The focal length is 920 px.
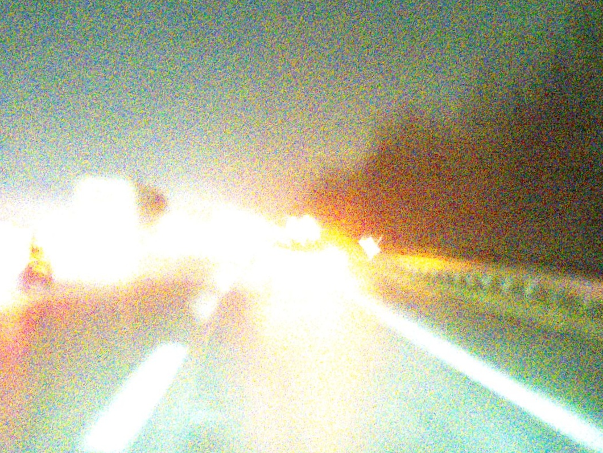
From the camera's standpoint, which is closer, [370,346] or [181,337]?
[370,346]

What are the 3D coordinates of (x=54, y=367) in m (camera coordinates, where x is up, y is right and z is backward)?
(-1.53, -2.83, -10.48)

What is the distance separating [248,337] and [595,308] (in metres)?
8.06

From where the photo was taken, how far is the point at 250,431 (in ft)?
23.9

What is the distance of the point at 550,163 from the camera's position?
31079 millimetres

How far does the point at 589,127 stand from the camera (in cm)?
2561

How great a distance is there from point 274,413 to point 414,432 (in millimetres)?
1310

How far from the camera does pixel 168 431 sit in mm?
7245

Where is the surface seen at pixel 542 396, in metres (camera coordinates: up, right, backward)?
(-1.57, 2.34, -8.93)

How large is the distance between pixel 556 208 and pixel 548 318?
13929 millimetres

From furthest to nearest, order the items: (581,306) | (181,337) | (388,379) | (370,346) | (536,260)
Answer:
(536,260), (581,306), (181,337), (370,346), (388,379)

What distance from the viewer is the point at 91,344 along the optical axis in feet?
42.5

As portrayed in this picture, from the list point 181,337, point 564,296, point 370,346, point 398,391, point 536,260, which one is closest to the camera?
point 398,391

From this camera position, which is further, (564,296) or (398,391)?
(564,296)

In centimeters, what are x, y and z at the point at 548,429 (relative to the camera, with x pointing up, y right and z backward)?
(-156, 200, -742)

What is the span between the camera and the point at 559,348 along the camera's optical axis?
42.0 feet

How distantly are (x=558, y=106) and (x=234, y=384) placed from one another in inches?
884

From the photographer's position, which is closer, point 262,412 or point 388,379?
point 262,412

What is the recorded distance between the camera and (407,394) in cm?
898

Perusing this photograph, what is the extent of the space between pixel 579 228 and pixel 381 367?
19016mm

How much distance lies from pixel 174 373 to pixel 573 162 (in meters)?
19.7

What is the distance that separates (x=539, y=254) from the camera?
103ft

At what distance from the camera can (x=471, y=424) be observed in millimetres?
7672
